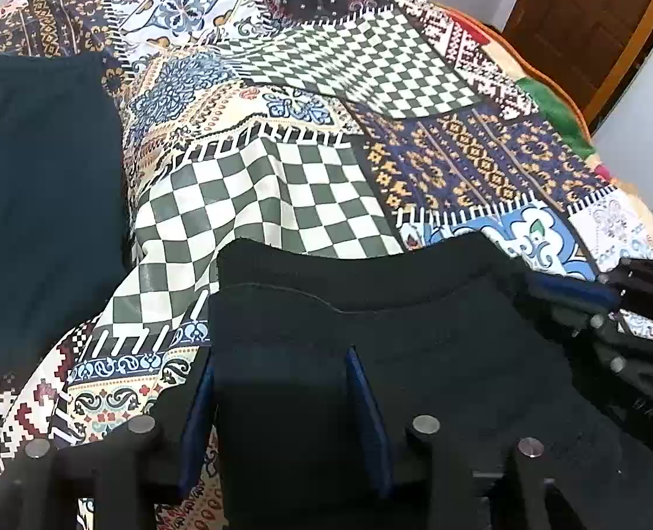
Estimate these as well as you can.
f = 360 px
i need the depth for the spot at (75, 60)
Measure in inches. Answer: 10.2 in from the camera.
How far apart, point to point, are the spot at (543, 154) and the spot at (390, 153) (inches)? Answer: I'd say 7.5 in.
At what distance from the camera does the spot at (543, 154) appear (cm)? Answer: Around 31.3 cm.
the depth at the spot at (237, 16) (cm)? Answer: 37.1 cm or so.
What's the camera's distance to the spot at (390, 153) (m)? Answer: 0.254 m, roughly.
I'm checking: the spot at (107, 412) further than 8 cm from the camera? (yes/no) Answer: Yes.
